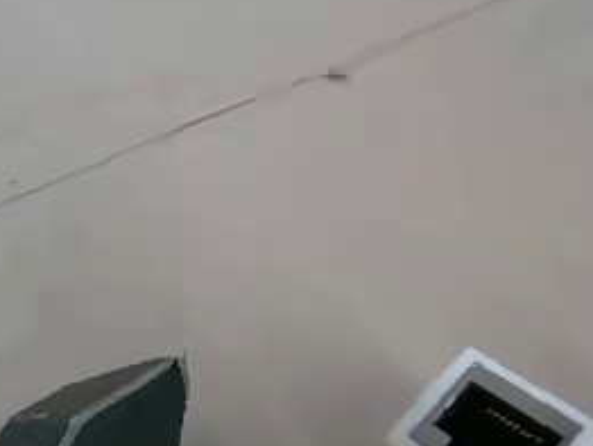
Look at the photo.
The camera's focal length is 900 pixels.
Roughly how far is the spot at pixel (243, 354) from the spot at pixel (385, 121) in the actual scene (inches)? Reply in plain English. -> Looks like 2.7 inches.
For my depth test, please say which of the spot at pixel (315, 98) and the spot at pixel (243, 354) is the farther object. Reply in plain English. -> Looks like the spot at pixel (315, 98).
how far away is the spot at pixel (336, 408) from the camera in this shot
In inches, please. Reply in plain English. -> Its depth is about 5.3 inches.
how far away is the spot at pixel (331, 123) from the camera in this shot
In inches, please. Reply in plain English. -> About 7.6 inches.
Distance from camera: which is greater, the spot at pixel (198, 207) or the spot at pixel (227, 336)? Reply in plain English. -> The farther one is the spot at pixel (198, 207).
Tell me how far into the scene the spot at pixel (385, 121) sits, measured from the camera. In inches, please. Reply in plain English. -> It's about 7.6 inches away.
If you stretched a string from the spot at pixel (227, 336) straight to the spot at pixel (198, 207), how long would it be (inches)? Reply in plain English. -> About 1.4 inches apart.
